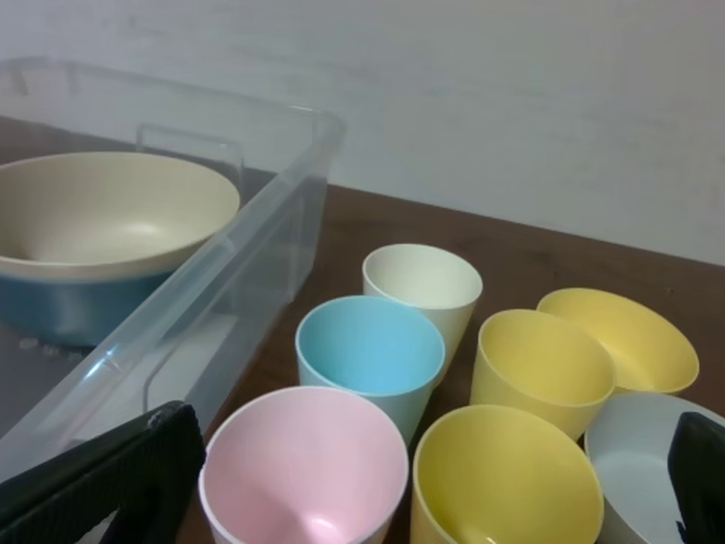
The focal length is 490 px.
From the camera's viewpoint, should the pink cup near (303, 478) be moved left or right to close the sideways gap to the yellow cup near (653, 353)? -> right
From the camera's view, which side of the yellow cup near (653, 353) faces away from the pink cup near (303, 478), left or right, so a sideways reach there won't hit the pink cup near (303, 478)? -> right
